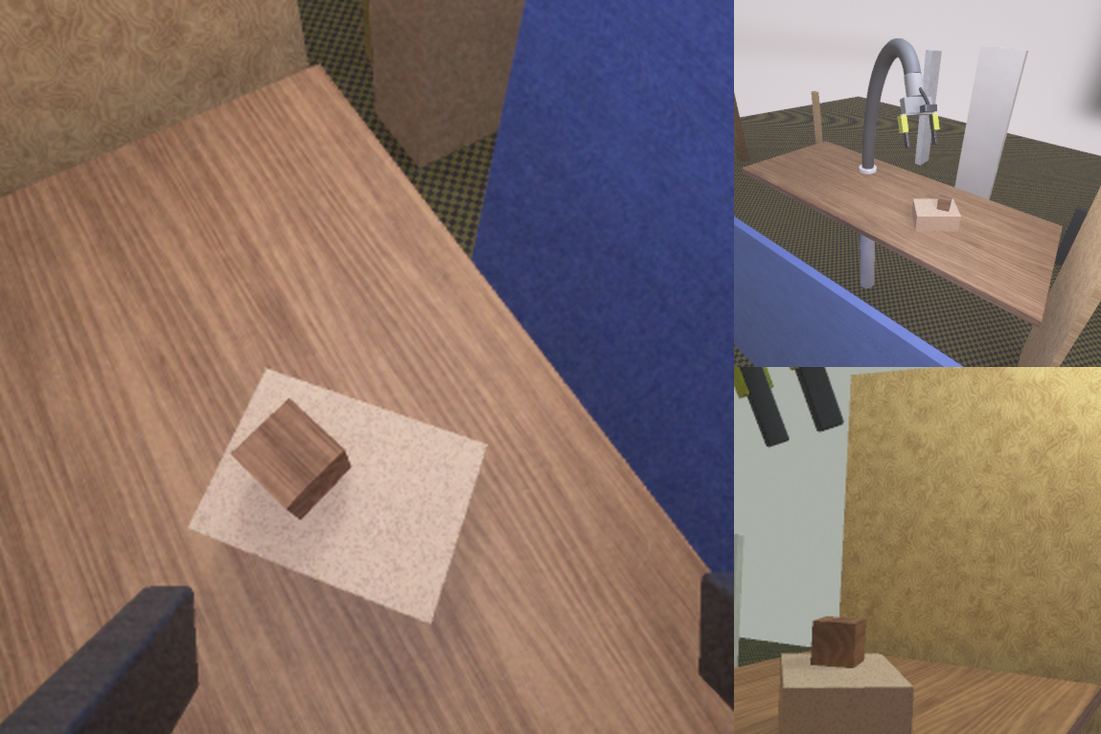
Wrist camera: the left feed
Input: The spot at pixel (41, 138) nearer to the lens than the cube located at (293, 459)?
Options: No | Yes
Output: No
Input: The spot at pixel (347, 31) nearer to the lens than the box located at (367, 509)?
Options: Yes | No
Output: No
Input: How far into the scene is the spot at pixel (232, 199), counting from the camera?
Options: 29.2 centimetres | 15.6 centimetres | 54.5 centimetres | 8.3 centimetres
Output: 54.5 centimetres
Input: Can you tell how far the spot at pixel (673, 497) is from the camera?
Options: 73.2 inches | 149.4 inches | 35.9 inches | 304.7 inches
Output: 35.9 inches
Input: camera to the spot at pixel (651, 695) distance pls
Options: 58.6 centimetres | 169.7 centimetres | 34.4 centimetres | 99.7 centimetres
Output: 34.4 centimetres
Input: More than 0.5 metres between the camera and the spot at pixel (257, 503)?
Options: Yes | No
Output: No
